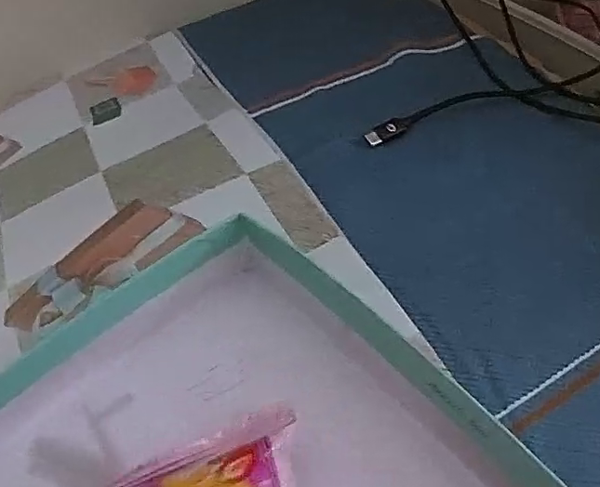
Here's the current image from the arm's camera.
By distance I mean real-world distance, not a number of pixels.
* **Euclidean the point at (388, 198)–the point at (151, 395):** 5.5 inches
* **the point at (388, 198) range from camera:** 10.6 inches
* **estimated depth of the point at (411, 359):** 7.0 inches
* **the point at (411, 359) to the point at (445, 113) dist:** 7.2 inches
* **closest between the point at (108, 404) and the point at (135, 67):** the point at (108, 404)
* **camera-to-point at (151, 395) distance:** 8.2 inches
